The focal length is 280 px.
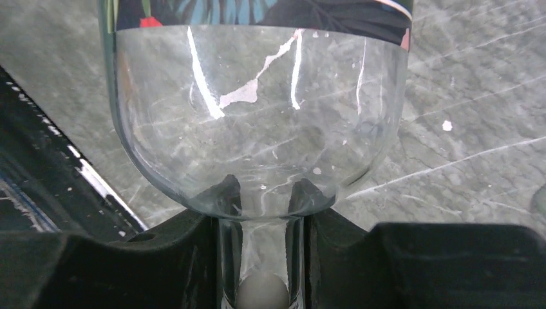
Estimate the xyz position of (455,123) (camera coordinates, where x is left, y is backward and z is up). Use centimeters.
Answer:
(-12.5, -19.6, 2.1)

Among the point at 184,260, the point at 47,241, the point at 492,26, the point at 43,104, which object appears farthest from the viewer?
the point at 43,104

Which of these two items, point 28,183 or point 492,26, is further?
point 28,183

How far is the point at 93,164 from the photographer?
0.22 metres

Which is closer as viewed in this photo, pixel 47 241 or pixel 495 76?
pixel 47 241

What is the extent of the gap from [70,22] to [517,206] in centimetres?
35.3

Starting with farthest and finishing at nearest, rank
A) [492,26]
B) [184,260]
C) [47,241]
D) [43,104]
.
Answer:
[43,104], [492,26], [184,260], [47,241]

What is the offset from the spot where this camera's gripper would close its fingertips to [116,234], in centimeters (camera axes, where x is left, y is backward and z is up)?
(12.6, -7.6, -4.7)

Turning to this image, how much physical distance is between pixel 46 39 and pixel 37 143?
0.259 ft

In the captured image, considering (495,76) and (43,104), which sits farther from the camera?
(43,104)

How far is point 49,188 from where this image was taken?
0.22 meters

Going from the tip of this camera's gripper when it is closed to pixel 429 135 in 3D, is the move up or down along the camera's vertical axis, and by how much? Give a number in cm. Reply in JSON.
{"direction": "up", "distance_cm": 3.1}

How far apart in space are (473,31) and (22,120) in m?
0.33

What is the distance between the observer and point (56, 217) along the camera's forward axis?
225 millimetres

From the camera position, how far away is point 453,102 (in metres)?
0.19

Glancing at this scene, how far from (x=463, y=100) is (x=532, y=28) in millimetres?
61

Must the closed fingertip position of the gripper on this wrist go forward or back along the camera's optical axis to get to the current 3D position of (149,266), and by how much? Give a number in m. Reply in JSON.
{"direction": "back", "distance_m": 0.100}

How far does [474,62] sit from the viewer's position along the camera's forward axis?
18.8 centimetres

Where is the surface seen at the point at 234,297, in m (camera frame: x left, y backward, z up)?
(0.016, -0.103, -0.053)

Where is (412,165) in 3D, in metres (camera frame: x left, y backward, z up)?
(-0.098, -0.202, -0.009)

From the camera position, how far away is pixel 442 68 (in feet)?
0.62

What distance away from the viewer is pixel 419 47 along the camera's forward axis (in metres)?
0.19

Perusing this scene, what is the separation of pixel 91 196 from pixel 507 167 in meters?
0.32

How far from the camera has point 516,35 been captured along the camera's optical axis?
0.18m

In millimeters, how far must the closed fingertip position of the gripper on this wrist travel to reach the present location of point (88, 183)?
161

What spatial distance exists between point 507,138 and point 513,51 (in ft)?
0.19

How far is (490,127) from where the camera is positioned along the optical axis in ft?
0.64
